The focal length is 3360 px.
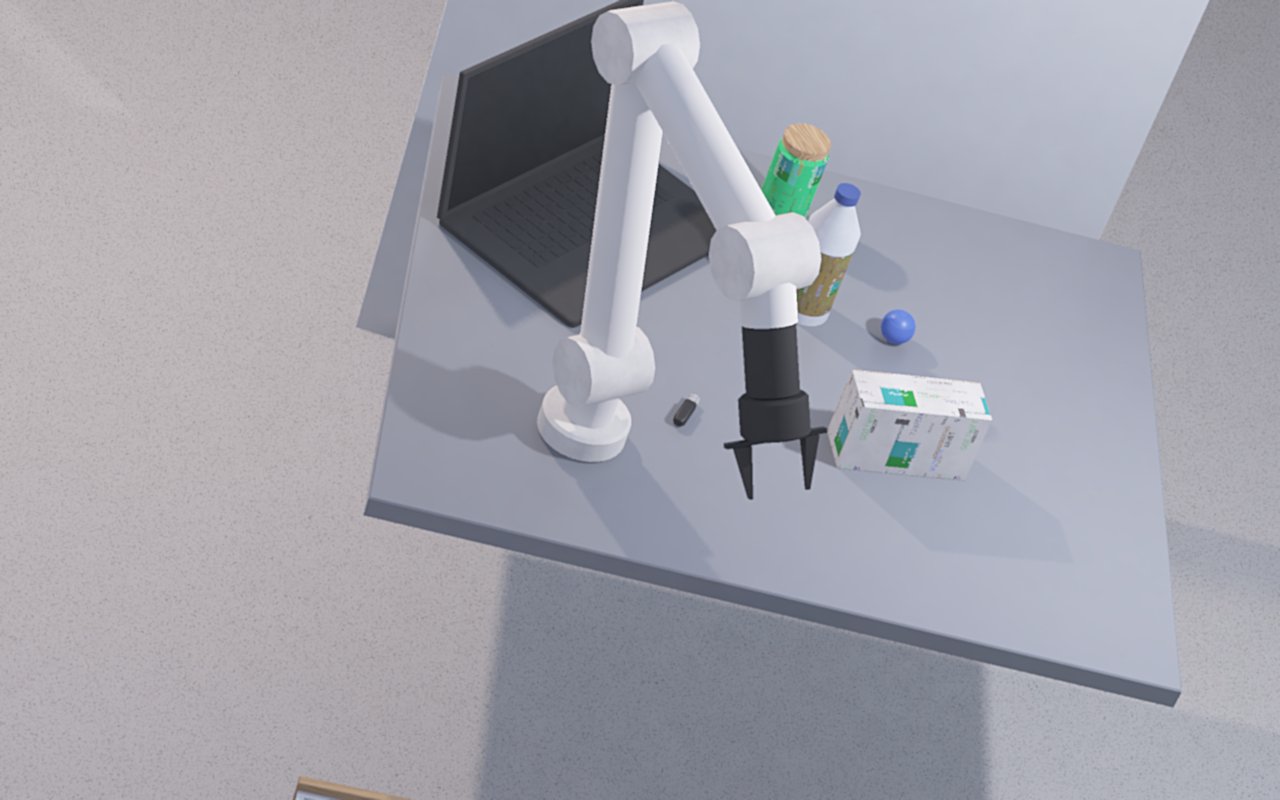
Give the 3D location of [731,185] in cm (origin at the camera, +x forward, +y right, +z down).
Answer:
(351.6, 9.6, -22.5)

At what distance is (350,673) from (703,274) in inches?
28.43

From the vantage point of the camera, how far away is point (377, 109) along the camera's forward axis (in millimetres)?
5306

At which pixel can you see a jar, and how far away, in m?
(796,169), 4.201 m

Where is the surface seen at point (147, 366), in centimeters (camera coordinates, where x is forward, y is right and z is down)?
(471.8, -69.2, -4.7)

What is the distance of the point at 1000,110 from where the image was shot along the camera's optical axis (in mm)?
4588

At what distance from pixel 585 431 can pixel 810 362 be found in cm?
38.4

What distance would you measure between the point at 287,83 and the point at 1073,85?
1.365m

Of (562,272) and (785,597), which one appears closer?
(785,597)

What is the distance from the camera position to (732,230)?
3479 millimetres

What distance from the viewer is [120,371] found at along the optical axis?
469.5cm

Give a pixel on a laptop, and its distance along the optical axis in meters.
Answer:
(550, 171), 4.212 meters

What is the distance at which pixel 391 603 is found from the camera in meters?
4.498

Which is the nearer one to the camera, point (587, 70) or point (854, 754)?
point (587, 70)

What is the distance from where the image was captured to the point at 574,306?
13.206 feet

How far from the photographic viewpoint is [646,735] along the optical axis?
14.572 ft

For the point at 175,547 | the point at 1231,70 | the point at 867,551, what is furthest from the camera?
the point at 1231,70

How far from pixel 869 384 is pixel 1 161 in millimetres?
1636

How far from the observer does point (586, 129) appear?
424.6 centimetres
